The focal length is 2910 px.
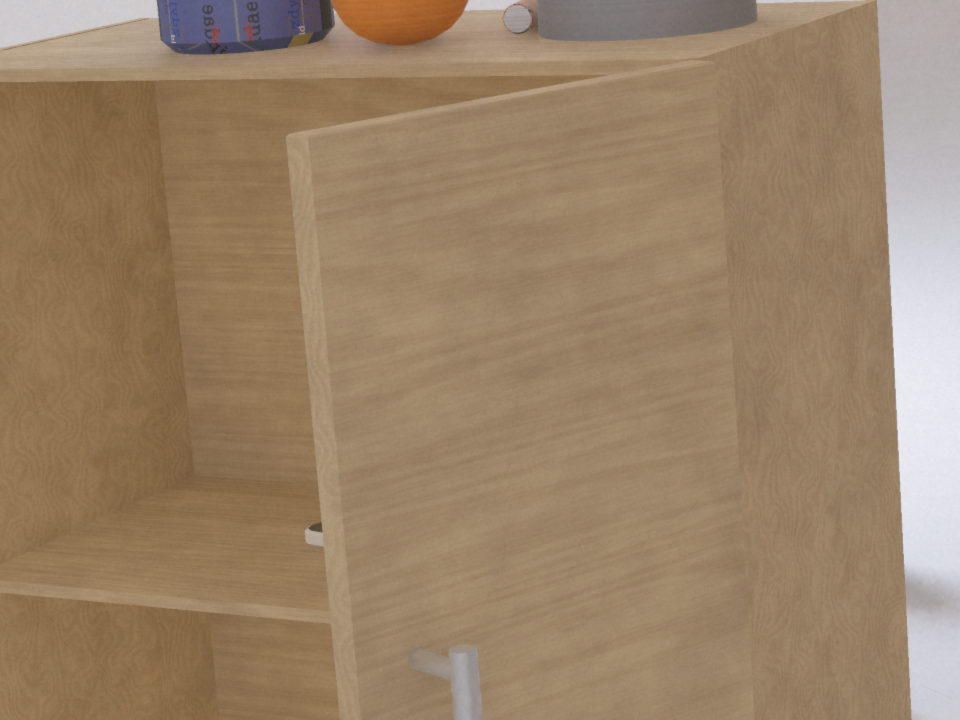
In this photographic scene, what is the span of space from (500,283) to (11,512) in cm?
45.0

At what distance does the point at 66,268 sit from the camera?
1534 millimetres

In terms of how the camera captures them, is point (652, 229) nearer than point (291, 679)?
Yes

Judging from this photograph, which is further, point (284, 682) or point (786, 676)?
point (284, 682)

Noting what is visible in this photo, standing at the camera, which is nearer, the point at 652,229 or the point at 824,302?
the point at 652,229

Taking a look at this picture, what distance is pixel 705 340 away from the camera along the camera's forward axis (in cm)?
121.8

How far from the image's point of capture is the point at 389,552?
1.122 metres

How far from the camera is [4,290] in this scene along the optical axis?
1.489m

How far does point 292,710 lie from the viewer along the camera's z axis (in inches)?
64.92

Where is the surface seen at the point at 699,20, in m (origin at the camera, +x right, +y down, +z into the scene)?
(0.098, -0.152, 1.304)

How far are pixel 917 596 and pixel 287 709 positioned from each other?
0.696 meters

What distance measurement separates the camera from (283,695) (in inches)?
64.94

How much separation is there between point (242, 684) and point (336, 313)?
0.610 m

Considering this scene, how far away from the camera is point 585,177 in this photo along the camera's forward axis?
116.4 cm

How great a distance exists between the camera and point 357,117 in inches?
60.59

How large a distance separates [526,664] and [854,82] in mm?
353

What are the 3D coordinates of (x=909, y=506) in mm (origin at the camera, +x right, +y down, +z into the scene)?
(359, 123, 2433)

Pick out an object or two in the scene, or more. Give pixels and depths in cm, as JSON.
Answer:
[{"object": "battery", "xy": [521, 16], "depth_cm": 136.2}]
